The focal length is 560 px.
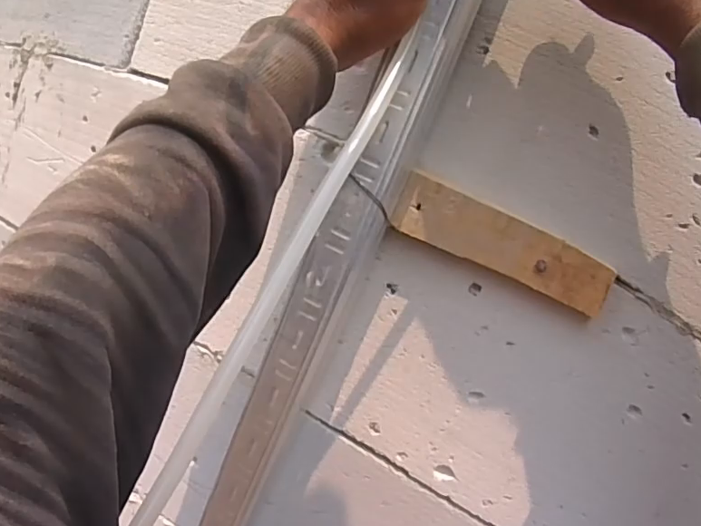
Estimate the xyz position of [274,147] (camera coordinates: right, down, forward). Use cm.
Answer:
(-3.5, -5.6, 26.3)

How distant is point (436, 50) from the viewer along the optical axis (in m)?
0.32

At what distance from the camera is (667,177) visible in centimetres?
31.9

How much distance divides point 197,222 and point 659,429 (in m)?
0.32

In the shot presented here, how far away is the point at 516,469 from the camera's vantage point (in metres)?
0.37

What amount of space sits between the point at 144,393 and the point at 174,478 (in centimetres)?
4.0

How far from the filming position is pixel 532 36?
344 millimetres

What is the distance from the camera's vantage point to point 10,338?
179 millimetres

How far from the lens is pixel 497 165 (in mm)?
364

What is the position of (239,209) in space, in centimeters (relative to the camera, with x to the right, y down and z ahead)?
(-5.2, -2.6, 26.1)

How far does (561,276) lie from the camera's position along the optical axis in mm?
337

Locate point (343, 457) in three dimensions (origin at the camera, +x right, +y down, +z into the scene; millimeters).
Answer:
(-4, 153, 426)

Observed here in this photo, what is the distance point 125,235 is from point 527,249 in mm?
239

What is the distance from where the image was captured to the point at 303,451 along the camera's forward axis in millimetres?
437

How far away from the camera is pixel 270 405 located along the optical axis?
38.0 cm

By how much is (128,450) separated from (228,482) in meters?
0.20
